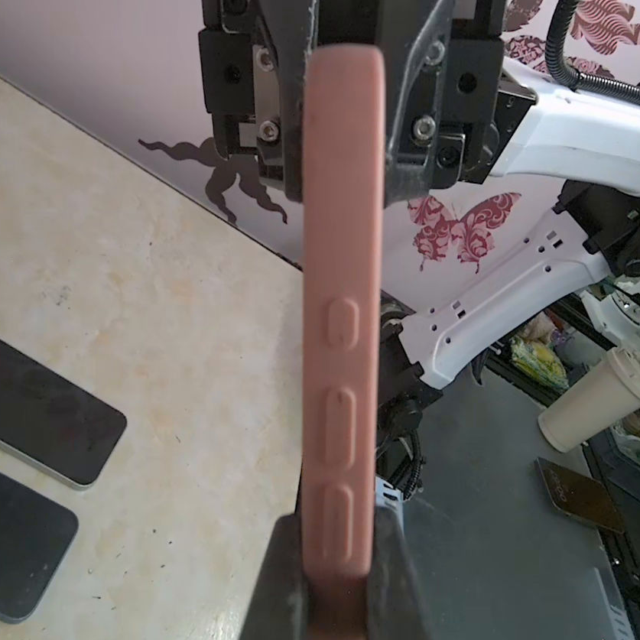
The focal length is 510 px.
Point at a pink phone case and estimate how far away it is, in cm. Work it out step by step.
Position in the image: (346, 69)
Opposite edges: (303, 386), (376, 387)
Size in the image = sqrt((376 - 303)^2 + (387 - 386)^2) = 73 px
Actual size ≈ 1.0 cm
Depth = focal length * actual size / size in the image = 510 * 1.0 / 73 = 7.0 cm
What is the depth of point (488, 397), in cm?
86.6
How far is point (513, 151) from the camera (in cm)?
30.5
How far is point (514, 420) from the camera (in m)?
0.872
